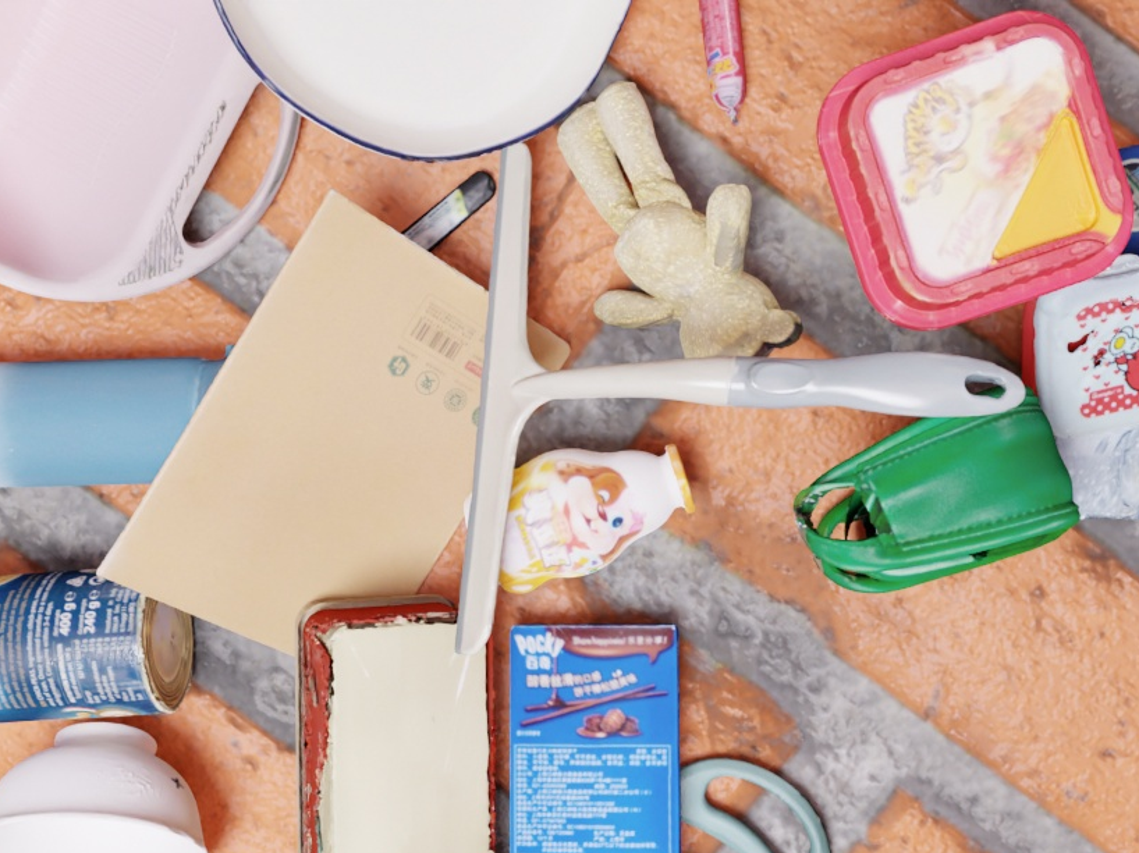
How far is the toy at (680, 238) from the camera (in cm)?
62.0
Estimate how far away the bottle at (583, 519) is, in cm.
62.5
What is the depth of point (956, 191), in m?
0.52
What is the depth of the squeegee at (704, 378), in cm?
54.4
